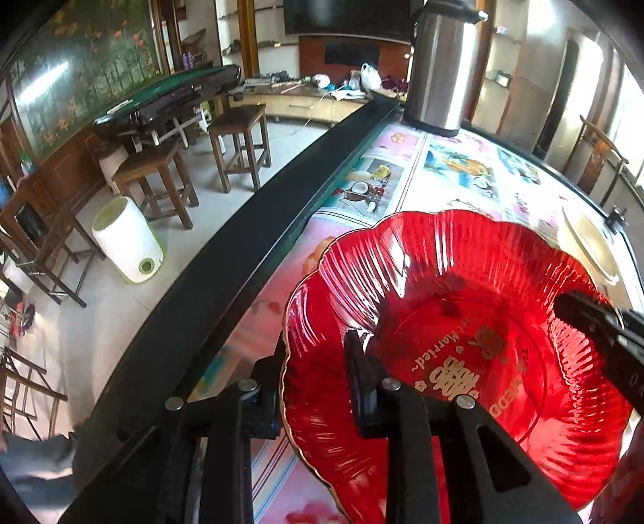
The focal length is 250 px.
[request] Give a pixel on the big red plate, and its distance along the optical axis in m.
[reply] <463, 323>, 0.147 meters
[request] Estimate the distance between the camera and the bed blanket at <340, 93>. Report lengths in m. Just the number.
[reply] Not in this picture.
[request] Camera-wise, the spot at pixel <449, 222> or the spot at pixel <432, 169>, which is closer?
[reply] spot at pixel <449, 222>
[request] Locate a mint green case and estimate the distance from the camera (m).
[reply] Mint green case not found.
